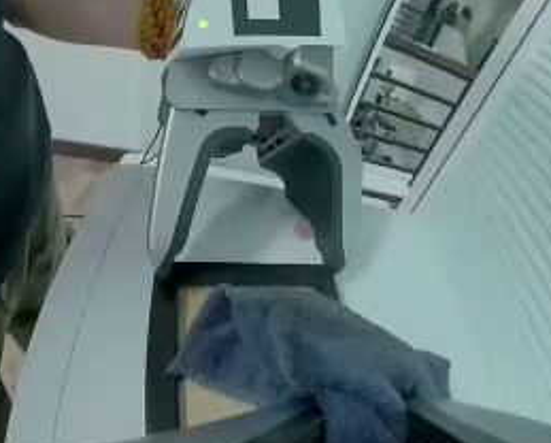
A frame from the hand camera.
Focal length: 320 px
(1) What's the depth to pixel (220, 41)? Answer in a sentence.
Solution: From the lens, pixel (220, 41) is about 145 millimeters away.
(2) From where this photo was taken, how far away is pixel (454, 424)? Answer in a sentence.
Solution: Measured from the camera, pixel (454, 424) is 70 millimeters away.
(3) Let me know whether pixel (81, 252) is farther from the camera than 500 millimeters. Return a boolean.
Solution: False
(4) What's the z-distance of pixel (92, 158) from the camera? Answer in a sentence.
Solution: From the look of it, pixel (92, 158) is 1699 millimeters from the camera.
